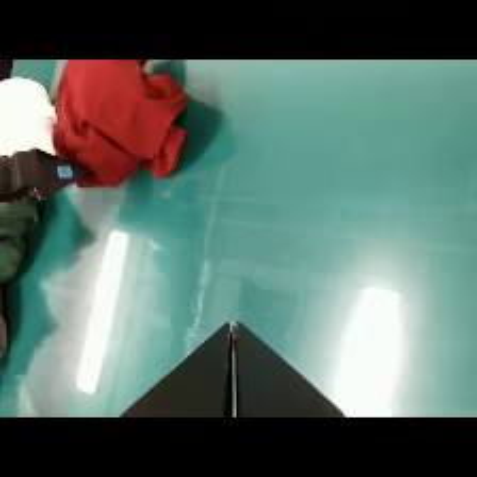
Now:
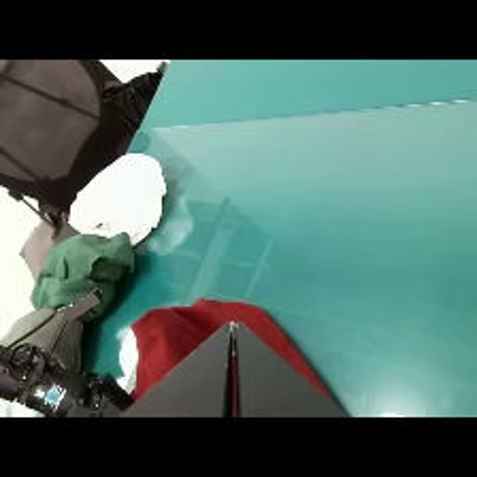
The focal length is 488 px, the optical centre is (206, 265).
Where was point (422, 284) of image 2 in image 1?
[335, 201]
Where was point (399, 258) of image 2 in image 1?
[309, 173]
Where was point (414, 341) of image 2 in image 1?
[331, 269]
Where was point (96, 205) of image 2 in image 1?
out of view
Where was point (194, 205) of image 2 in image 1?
hidden
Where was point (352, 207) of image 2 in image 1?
[254, 116]
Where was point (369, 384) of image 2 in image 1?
[289, 322]
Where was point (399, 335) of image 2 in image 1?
[315, 264]
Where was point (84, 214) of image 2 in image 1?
out of view
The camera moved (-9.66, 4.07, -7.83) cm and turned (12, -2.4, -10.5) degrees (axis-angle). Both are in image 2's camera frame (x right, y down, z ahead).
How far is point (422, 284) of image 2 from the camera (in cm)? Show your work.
In image 1: (335, 201)
Lens distortion: small
With the camera's turn undone = (335, 201) rotated by (-12, 2.4, 10.5) degrees = (357, 330)
Shift in x = 357 - 422 = -65 px
Pixels from centre = 357 - 206 = 151 px
Depth = (focal length * move right - pixels from centre * move ahead) / shift = (488 * (-9.66) - 151 * (-7.83)) / (-65) = (-4714.08 - (-1182.33)) / (-65) = -3531.75 / (-65) = 54.3 cm
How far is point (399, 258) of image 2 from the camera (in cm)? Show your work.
In image 1: (309, 173)
Lens distortion: small
With the camera's turn undone = (309, 173) rotated by (-12, 2.4, 10.5) degrees = (335, 297)
Shift in x = 335 - 399 = -64 px
Pixels from centre = 335 - 206 = 129 px
Depth = (focal length * move right - pixels from centre * move ahead) / shift = (488 * (-9.66) - 129 * (-7.83)) / (-64) = (-4714.08 - (-1010.07)) / (-64) = -3704.01 / (-64) = 57.9 cm
